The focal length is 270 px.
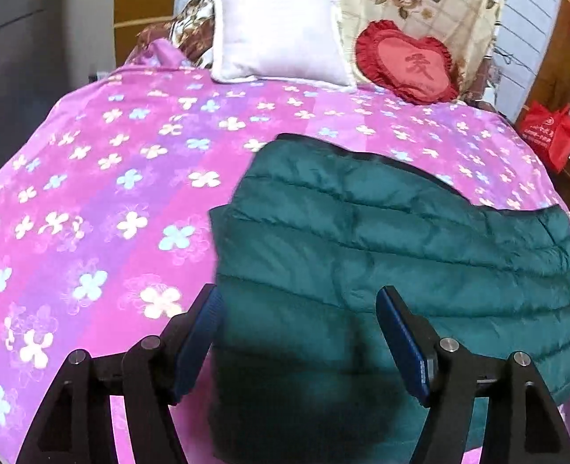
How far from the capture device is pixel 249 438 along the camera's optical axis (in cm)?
10.8

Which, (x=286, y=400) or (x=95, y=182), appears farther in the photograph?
(x=95, y=182)

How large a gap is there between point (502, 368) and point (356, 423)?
0.280 feet

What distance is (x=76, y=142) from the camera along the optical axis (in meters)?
0.376

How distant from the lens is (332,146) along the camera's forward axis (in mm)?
226

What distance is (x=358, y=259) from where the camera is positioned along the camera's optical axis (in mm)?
170

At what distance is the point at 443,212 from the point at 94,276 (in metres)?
0.339

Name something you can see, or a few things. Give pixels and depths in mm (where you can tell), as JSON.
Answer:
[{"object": "red bag", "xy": [550, 134]}, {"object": "pink flowered bedspread", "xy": [81, 209], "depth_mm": 284}, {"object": "floral quilt", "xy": [162, 185], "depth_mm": 331}, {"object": "dark green quilted puffer jacket", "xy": [390, 271], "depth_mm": 166}, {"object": "white pillow", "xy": [278, 41], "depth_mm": 614}, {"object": "red heart cushion", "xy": [408, 63], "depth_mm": 805}]

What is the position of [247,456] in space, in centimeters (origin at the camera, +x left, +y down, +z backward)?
(2.0, 11.2, -10.2)

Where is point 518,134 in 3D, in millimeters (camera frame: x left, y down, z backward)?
(-1243, -517, -983)

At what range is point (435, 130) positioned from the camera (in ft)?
2.003

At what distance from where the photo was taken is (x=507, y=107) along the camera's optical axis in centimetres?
97.1

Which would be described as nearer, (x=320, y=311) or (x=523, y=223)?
(x=320, y=311)

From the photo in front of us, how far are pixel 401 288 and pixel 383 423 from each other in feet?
0.279

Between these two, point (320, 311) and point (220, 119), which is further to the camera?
point (220, 119)

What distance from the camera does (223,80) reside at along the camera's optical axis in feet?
1.956

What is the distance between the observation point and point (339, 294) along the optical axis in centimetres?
15.9

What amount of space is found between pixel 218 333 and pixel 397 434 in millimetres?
115
